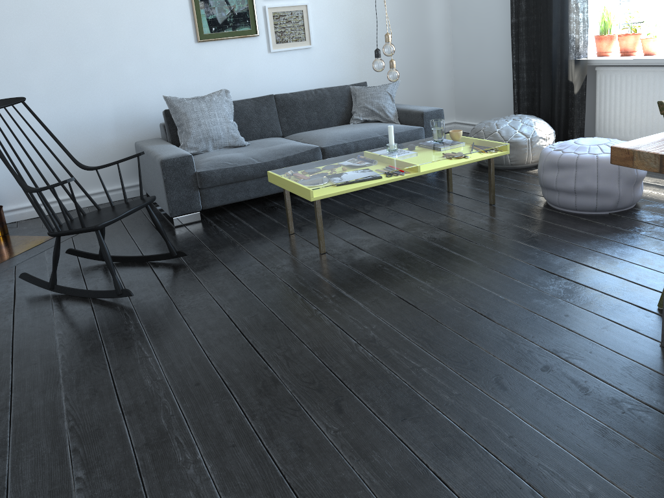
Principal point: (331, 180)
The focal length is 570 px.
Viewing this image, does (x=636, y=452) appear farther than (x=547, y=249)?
No

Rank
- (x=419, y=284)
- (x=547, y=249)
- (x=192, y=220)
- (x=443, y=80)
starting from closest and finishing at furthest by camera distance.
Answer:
(x=419, y=284)
(x=547, y=249)
(x=192, y=220)
(x=443, y=80)

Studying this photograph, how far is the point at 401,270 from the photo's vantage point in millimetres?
2851

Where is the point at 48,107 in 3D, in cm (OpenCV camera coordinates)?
(-220, -57, 443)

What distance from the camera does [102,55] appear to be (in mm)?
4545

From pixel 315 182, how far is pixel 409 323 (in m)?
8.81

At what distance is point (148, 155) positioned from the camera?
13.6 ft

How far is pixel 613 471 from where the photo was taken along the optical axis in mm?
1488

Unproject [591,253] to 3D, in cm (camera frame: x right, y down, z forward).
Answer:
(129, 36, 283)

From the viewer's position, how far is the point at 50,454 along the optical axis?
177cm

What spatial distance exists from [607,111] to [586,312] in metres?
2.89

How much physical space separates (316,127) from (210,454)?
360 cm

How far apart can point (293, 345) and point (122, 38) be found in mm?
3329

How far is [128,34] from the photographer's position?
4.61m

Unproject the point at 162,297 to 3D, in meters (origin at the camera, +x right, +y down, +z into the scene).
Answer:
(-0.83, 0.58, 2.81)

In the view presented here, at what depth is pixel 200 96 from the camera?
4.55 meters

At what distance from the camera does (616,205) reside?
330cm

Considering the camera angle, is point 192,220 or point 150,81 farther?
point 150,81

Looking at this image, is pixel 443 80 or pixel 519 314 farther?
pixel 443 80

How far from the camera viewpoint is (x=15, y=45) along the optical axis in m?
4.26

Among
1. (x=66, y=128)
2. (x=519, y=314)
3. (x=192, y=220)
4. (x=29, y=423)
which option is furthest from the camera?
(x=66, y=128)

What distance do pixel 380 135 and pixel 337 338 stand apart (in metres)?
2.49

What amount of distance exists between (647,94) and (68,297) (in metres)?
4.19
